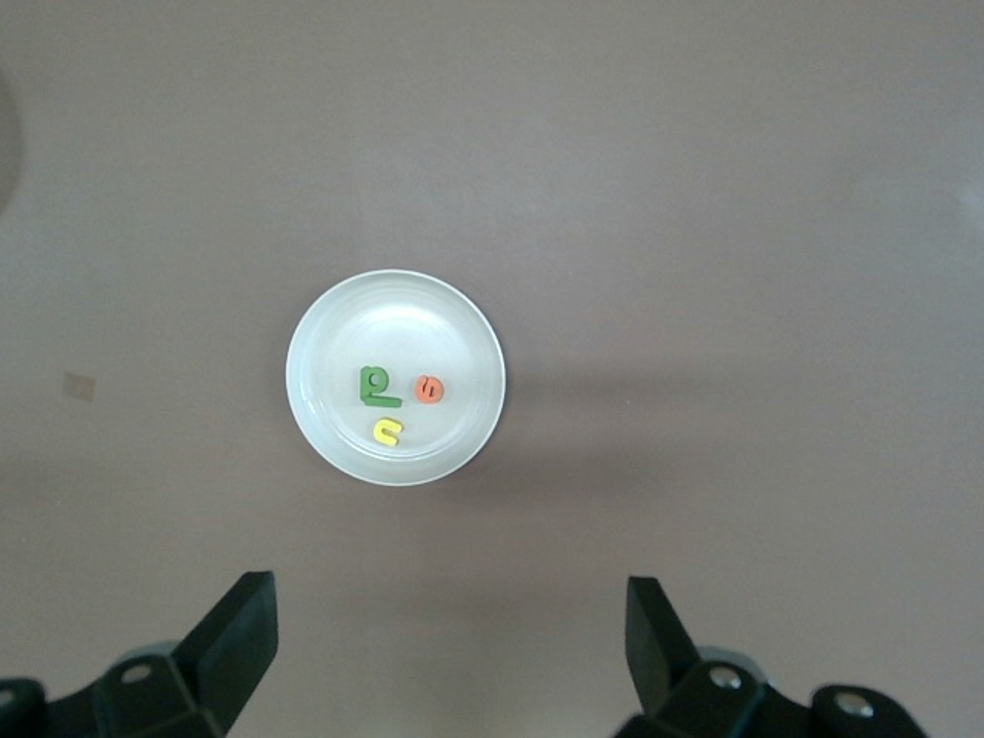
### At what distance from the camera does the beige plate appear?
Its depth is about 558 mm.

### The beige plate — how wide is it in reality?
That'd be about 200 mm.

